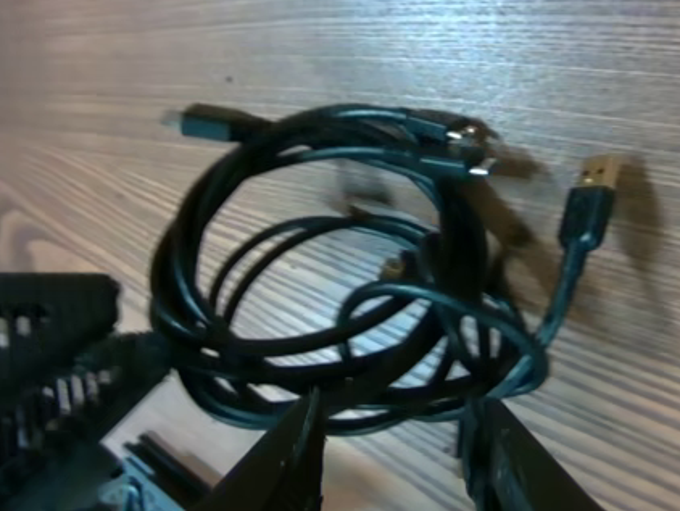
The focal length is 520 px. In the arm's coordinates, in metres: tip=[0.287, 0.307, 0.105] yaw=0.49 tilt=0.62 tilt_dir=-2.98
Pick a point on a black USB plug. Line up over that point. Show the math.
Black USB plug: at (590, 197)
Where the gripper would land: (565, 278)
Error right in the picture ~ 0.005 m
Error up in the picture ~ 0.028 m
Picture right, in the arm's axes = (cos(yaw), sin(yaw)) = (cos(0.49), sin(0.49)) = (0.882, 0.471)
Picture up, in the arm's axes = (-sin(yaw), cos(yaw)) = (-0.471, 0.882)
Move = error right * picture right + error up * picture up = 0.005 * (0.882, 0.471) + 0.028 * (-0.471, 0.882) = (-0.009, 0.027) m
New position = tip + move = (0.287, 0.307) + (-0.009, 0.027) = (0.278, 0.334) m
Distance to move = sqrt((-0.009)**2 + 0.027**2) = 0.028 m
Lined up before moving (within 0.02 m)? 0.028 >= 0.02, so no
